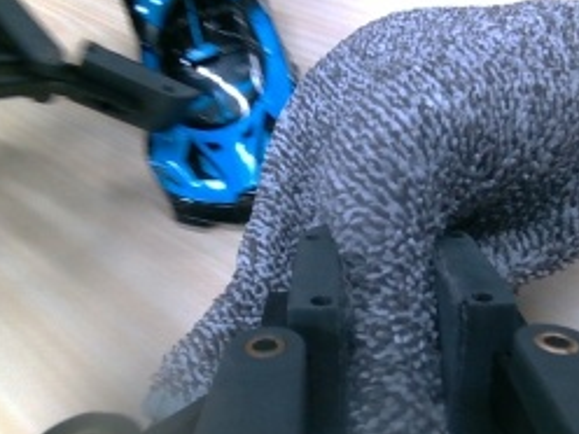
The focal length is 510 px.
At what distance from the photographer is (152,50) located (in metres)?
0.232

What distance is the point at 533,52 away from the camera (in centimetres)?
9.1

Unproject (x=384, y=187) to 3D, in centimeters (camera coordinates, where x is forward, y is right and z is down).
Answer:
(9.0, 1.7, -0.5)

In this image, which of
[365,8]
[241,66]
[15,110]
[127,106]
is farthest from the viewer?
[15,110]

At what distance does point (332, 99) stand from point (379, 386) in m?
0.064

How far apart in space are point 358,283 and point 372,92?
0.122ft

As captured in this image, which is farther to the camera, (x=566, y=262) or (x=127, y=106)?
(x=127, y=106)

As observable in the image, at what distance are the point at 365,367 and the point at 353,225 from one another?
2.5cm

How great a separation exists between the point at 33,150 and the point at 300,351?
23.5 centimetres

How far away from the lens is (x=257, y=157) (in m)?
0.191

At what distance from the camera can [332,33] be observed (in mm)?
246

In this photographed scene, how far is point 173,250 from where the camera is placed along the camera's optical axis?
203 millimetres

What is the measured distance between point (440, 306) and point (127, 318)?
0.457ft

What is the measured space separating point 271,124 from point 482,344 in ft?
0.455

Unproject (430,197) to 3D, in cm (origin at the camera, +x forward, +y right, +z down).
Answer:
(8.9, 2.5, -0.4)

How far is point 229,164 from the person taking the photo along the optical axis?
0.637 feet

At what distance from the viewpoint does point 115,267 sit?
0.676ft

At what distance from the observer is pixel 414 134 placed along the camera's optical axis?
89mm

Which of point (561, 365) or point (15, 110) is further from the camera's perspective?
point (15, 110)

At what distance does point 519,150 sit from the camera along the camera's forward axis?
3.47 inches

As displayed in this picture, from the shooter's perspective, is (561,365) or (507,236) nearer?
(561,365)

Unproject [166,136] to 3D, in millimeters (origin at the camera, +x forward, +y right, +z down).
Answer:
(204, -47, -31)

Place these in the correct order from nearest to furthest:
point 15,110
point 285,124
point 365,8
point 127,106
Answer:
point 285,124 → point 127,106 → point 365,8 → point 15,110
